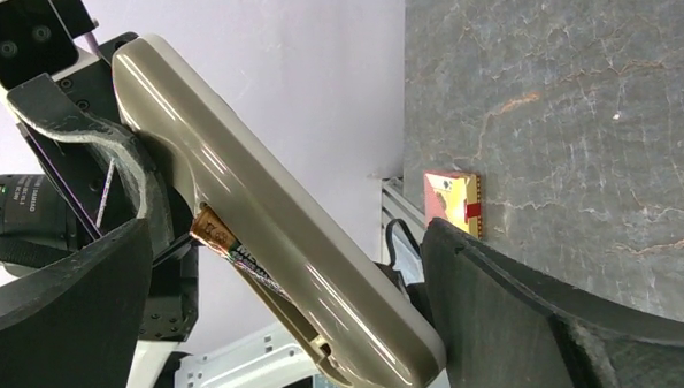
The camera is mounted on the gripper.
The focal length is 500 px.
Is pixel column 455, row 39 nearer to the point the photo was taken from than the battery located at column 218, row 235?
no
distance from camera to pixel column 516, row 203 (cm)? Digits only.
43
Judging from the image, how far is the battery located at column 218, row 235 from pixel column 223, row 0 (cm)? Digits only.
59
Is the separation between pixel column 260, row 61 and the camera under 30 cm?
no
